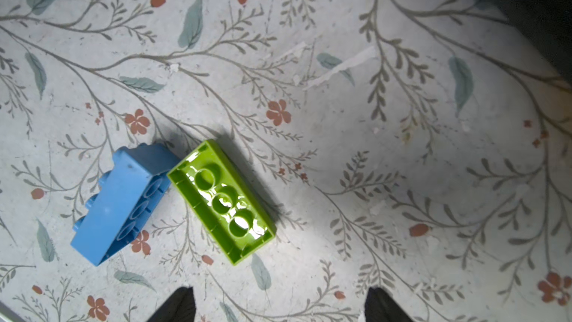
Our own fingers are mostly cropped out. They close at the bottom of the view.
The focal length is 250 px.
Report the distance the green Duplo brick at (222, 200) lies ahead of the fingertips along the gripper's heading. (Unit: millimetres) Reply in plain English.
To be level with the green Duplo brick at (222, 200), the gripper must still advance 61 mm.

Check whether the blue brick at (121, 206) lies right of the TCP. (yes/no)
No.

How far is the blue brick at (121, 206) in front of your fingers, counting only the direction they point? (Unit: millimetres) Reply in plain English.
Ignoring sideways offset, the blue brick at (121, 206) is ahead of the fingertips along the gripper's axis by 44 mm.

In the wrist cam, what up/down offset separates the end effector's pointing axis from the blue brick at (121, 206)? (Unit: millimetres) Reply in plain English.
In the tool frame, the up-or-down offset from the tool line to the blue brick at (121, 206) is 8 mm up.

